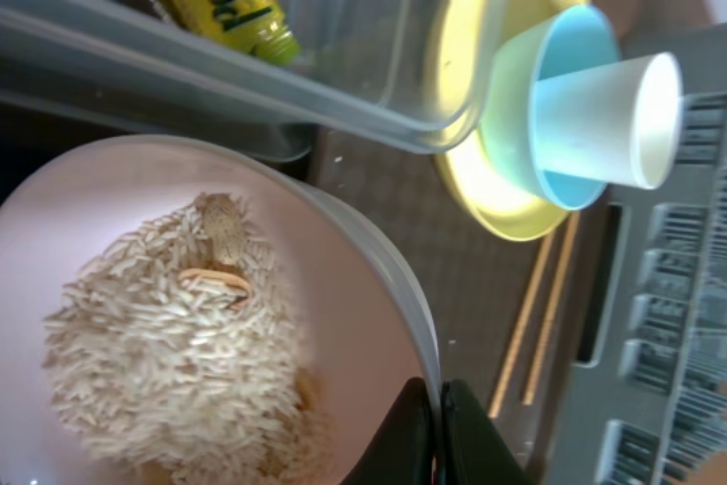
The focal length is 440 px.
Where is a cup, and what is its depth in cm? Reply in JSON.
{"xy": [607, 107], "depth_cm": 23.4}
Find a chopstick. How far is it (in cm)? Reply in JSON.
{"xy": [550, 317], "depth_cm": 37.5}
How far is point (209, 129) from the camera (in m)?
0.161
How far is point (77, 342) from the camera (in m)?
0.113
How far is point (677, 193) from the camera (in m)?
0.369
